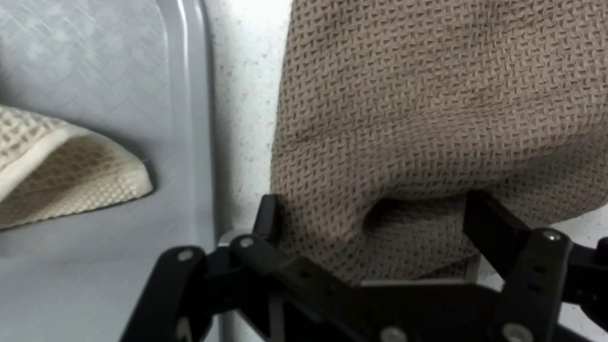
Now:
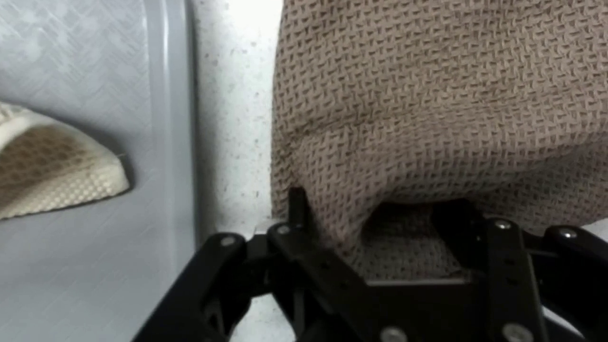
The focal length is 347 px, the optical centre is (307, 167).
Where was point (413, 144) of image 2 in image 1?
[410, 146]
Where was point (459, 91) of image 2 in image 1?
[450, 98]
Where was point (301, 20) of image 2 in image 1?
[307, 33]
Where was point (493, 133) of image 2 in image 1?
[481, 136]
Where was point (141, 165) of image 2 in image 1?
[163, 169]
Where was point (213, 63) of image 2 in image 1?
[227, 75]
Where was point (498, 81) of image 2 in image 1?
[486, 88]
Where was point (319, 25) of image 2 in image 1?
[324, 38]
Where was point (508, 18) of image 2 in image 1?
[495, 31]
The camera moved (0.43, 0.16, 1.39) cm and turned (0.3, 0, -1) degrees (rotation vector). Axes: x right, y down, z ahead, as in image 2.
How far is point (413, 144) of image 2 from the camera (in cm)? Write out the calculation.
Match in image 1: (410, 146)
Lens distortion: small
With the camera's turn undone = (410, 146) rotated by (-0.3, 0, 1) degrees = (410, 150)
Disparity in y = 150 - 144 = 6 px, too small to triangulate
Depth ~ 13.5 cm
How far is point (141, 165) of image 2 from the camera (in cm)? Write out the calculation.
Match in image 1: (163, 169)
Lens distortion: small
With the camera's turn undone = (163, 169) rotated by (-0.3, 0, 1) degrees = (163, 168)
Disparity in x = 163 - 141 = 22 px
Pixels from centre = 163 - 307 = -144 px
Depth = (focal length * move right - pixels from centre * move ahead) / disparity = (347 * 0.43 - (-144) * 1.39) / 22 = (149.21 - (-200.16)) / 22 = 349.37 / 22 = 15.9 cm
